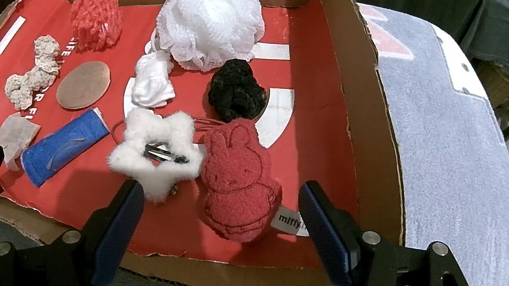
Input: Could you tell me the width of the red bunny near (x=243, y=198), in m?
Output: About 0.036 meters
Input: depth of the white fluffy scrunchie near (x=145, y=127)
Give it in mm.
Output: About 168 millimeters
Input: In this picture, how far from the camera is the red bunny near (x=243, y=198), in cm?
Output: About 12.8 centimeters
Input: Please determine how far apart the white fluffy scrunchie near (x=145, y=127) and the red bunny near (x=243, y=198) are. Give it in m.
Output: About 0.081 meters
